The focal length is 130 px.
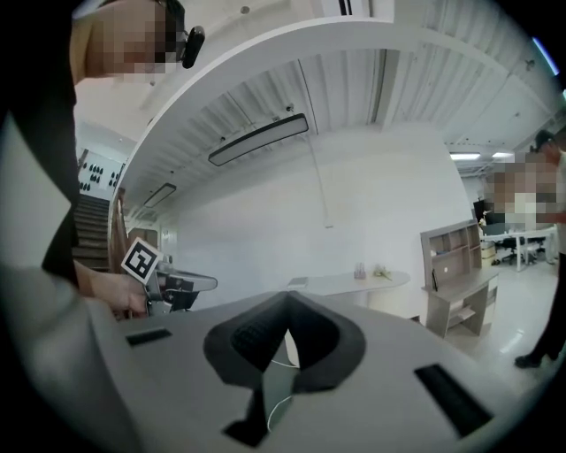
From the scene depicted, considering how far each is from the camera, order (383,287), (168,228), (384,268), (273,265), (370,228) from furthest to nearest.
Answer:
(168,228), (273,265), (370,228), (384,268), (383,287)

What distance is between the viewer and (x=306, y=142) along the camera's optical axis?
1728mm

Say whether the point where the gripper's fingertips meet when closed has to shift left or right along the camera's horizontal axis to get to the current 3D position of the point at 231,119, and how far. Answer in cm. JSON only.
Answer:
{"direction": "left", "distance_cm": 63.5}

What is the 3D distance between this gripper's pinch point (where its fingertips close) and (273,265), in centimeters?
160.9

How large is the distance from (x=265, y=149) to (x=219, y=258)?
1.90 m

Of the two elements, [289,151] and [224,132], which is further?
[289,151]

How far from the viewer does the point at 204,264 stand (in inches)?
84.01

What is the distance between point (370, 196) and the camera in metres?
1.32

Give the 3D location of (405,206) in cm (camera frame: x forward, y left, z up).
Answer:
(116.4, -133.5, 21.1)

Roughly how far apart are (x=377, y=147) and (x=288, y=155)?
1208mm

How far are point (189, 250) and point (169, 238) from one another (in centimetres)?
113.2

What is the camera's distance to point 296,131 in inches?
46.93

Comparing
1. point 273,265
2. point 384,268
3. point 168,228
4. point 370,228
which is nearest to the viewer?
point 384,268

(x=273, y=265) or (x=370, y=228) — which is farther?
(x=273, y=265)

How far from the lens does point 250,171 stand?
2015mm

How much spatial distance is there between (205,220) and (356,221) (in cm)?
243.7

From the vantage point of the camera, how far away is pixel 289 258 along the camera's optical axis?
5.175ft

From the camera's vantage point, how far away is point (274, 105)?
119.1 centimetres

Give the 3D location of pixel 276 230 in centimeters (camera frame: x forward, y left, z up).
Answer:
(169.6, 10.5, -6.2)

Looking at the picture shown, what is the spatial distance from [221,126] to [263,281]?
2.08 m

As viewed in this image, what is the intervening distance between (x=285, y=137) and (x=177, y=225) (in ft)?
10.10

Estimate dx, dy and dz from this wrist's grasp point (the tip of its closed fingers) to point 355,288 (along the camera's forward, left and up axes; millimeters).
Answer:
(741, -518, -406)

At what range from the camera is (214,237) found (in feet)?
6.94

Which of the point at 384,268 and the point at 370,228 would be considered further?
the point at 370,228

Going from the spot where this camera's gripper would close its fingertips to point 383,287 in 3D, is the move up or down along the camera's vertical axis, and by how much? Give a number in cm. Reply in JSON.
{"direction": "down", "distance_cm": 37.0}

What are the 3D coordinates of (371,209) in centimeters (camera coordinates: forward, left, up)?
(130.5, -95.9, 18.1)

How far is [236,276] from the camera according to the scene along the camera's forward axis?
6.041ft
